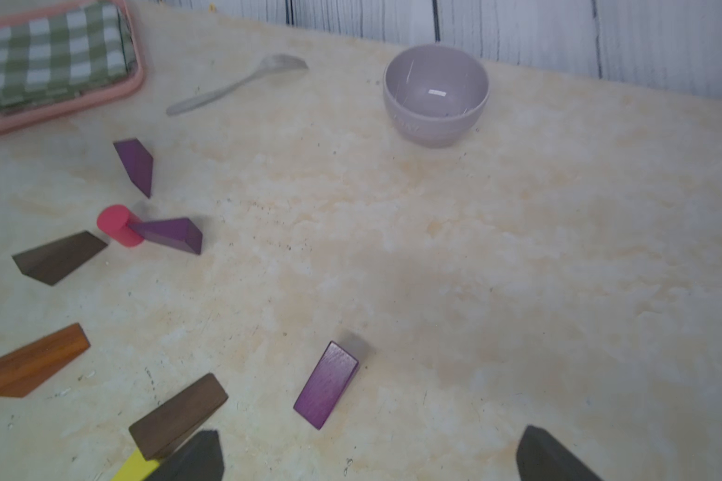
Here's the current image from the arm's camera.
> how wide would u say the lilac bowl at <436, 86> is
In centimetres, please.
approximately 11.1cm
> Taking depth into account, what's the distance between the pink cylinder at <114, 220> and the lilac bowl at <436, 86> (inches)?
approximately 14.3in
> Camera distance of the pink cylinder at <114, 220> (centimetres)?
approximately 29.9cm
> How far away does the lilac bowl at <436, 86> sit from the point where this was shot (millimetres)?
approximately 367mm
